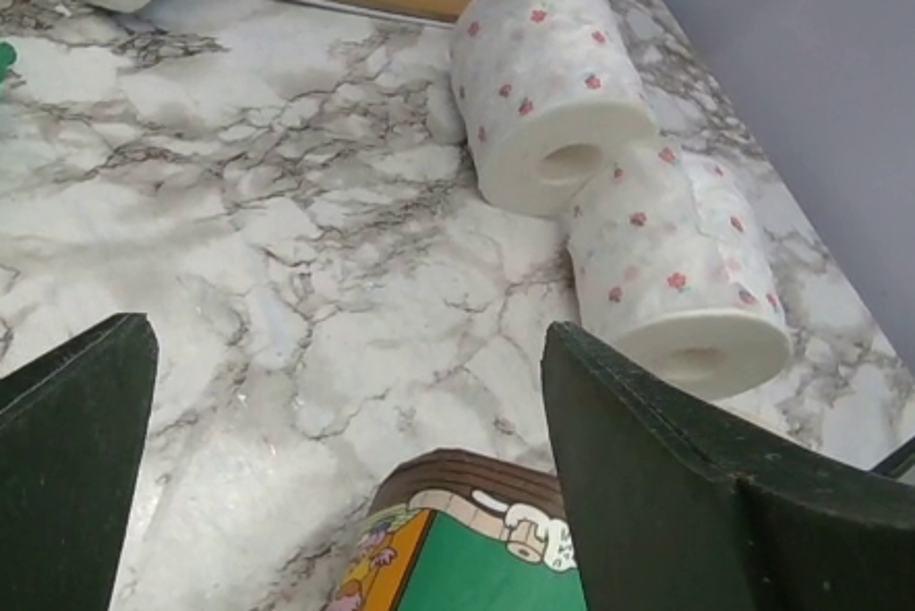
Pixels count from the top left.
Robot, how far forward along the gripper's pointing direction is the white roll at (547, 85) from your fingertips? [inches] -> About 11.0 in, forward only.
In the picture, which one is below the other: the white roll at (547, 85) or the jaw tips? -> In the picture, the jaw tips are below the white roll at (547, 85).
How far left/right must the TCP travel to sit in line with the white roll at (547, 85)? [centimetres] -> That's 10.6 cm to the right.
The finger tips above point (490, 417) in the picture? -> Yes.
